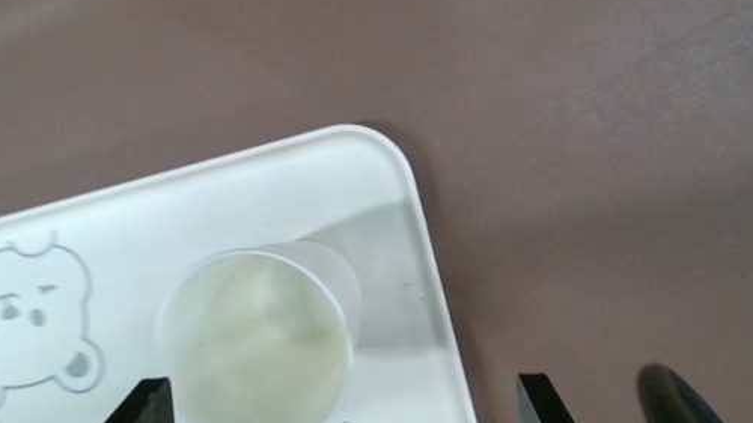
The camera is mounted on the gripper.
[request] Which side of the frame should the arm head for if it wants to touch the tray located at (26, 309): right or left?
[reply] Left.
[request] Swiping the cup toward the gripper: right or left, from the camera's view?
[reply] Right.
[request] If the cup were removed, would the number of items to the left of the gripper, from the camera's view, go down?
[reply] Yes.
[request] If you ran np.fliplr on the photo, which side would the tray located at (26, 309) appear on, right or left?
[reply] Right.
